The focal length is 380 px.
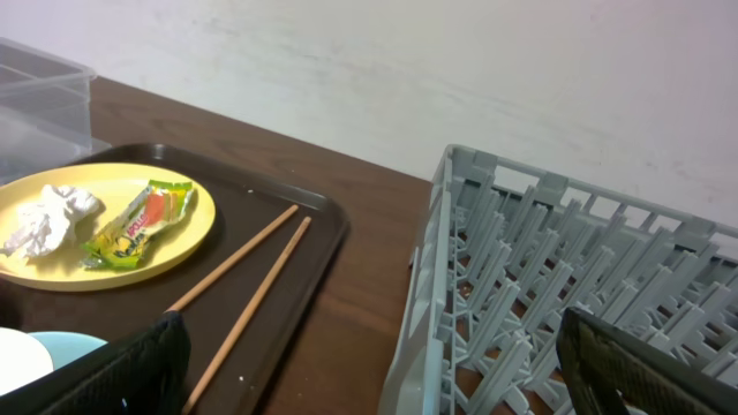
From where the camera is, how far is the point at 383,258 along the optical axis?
1.339 ft

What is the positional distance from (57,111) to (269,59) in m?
0.293

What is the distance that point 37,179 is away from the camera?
0.352 metres

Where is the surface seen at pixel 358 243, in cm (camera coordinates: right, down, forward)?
(-0.8, 4.3, 42.0)

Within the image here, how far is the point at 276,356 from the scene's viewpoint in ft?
0.892

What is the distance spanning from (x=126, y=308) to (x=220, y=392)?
0.334ft

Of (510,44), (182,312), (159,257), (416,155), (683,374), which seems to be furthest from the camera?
(416,155)

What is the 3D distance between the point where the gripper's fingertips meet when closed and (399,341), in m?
0.190

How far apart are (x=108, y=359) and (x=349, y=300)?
0.925ft

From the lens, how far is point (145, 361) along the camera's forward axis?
0.079m

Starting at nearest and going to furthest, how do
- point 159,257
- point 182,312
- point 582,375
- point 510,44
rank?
point 582,375
point 182,312
point 159,257
point 510,44

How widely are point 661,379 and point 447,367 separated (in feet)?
0.459

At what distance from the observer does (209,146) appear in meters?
0.535

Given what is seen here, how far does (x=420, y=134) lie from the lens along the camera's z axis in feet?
1.891

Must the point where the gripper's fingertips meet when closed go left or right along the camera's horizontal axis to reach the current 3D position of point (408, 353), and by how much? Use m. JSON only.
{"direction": "right", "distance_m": 0.027}

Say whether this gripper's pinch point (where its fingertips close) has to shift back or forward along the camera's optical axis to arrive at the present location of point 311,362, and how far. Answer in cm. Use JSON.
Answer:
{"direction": "forward", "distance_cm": 18.3}

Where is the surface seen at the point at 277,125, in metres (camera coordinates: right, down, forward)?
(-0.148, -0.135, 0.626)

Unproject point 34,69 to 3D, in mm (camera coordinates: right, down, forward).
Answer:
(-378, -155, 423)

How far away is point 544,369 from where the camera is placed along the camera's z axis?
0.946 feet

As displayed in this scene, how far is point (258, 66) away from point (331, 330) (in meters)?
0.452

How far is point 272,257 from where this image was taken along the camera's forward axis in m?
0.363

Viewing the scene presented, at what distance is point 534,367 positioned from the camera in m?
0.296

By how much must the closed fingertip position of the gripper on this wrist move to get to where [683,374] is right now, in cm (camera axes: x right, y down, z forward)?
(5.4, -0.6, -3.2)

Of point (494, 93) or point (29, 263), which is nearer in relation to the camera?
point (29, 263)

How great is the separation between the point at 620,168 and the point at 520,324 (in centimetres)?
33.9

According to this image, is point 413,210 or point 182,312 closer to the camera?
point 182,312

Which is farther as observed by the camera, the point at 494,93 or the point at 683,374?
the point at 494,93
